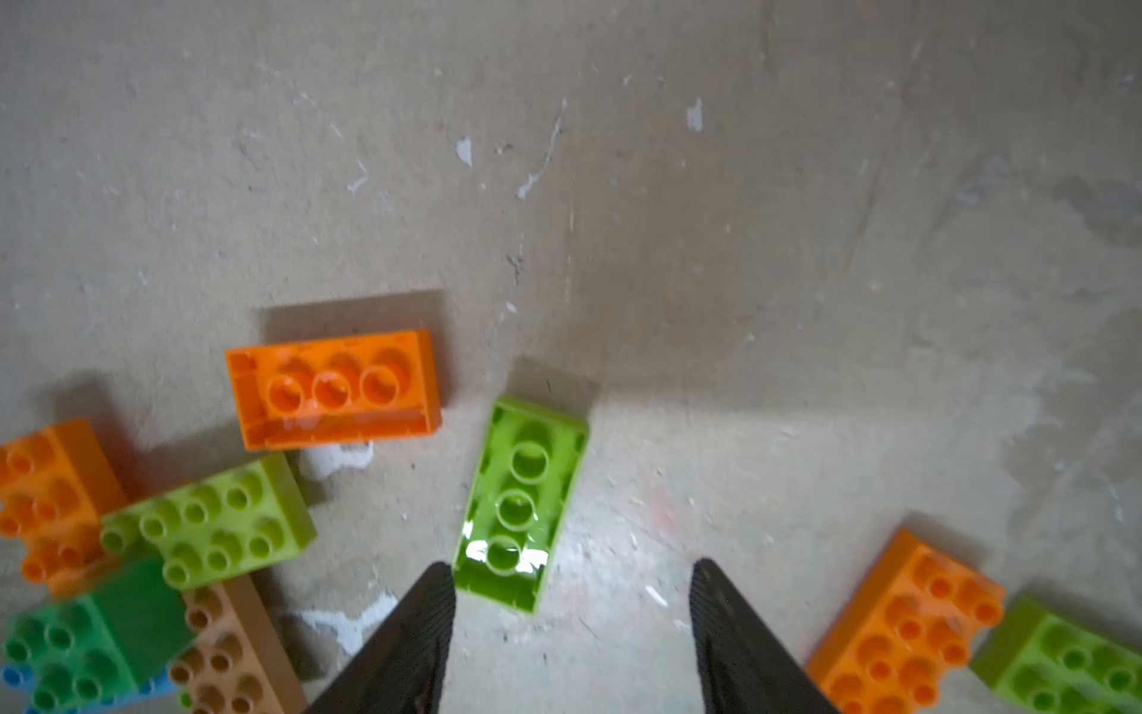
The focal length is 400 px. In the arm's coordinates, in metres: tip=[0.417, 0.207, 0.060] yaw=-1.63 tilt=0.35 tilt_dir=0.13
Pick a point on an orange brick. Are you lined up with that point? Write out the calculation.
Orange brick: at (922, 603)
Going straight down, the gripper lands at: (580, 490)
Error right in the image: about 0.111 m
Error up in the image: about -0.028 m
Image right, in the arm's axes = (cos(yaw), sin(yaw)) = (cos(-1.63), sin(-1.63)) = (-0.059, -0.998)
Image up, in the arm's axes = (-sin(yaw), cos(yaw)) = (0.998, -0.059)
Move = error right * image right + error up * image up = 0.111 * (-0.059, -0.998) + (-0.028) * (0.998, -0.059) = (-0.034, -0.109) m
Target = tip + move = (0.417, 0.207) + (-0.034, -0.109) = (0.383, 0.098) m
Length of the move = sqrt((-0.034)^2 + (-0.109)^2) = 0.114 m
Lined up (within 0.02 m)? 0.114 >= 0.02, so no
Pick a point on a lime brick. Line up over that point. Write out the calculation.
Lime brick: at (232, 524)
Going straight down, the gripper lands at: (580, 490)
Error right in the image: about -0.113 m
Error up in the image: about -0.006 m
Image right, in the arm's axes = (cos(yaw), sin(yaw)) = (cos(-1.63), sin(-1.63)) = (-0.059, -0.998)
Image up, in the arm's axes = (-sin(yaw), cos(yaw)) = (0.998, -0.059)
Move = error right * image right + error up * image up = -0.113 * (-0.059, -0.998) + (-0.006) * (0.998, -0.059) = (0.001, 0.113) m
Target = tip + move = (0.417, 0.207) + (0.001, 0.113) = (0.418, 0.320) m
Length of the move = sqrt(0.001^2 + 0.113^2) = 0.113 m
Lined up before moving (within 0.02 m)? 0.113 >= 0.02, so no
